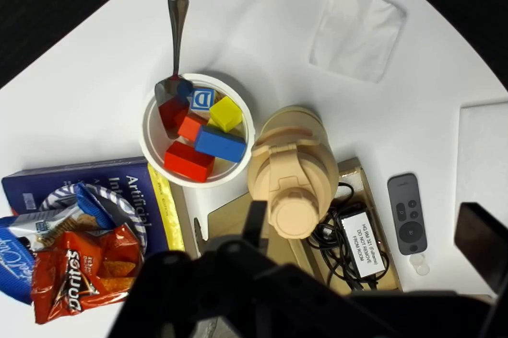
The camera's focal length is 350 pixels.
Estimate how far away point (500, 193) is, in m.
0.545
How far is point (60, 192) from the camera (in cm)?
46.7
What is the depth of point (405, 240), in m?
0.575
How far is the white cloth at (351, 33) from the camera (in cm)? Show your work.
Real size ≈ 10.5 cm
Edge pixels: (318, 22), (393, 48)
Apparent size = sqrt((393 - 318)^2 + (48 - 22)^2) = 79 px
Depth = focal length * real size / apparent size = 350 * 10.5 / 79 = 46.5 cm
